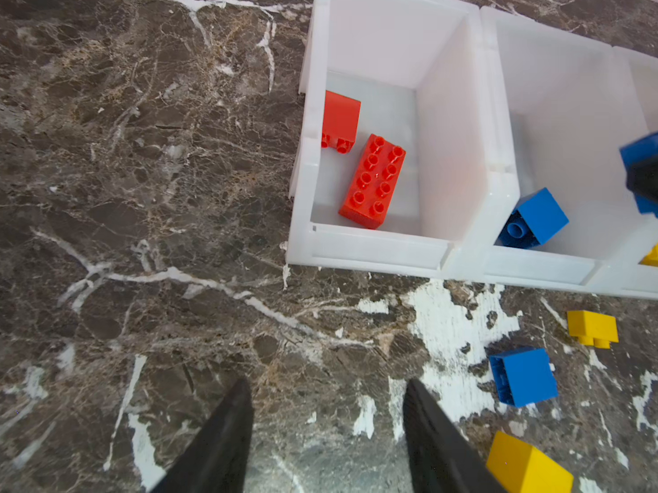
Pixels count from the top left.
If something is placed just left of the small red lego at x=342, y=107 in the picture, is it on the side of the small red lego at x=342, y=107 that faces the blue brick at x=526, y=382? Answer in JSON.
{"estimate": "no"}
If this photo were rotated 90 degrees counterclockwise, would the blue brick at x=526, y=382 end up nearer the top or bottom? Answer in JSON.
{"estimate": "top"}
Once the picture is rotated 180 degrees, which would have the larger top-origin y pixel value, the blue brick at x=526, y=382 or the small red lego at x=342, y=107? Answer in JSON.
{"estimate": "the small red lego"}
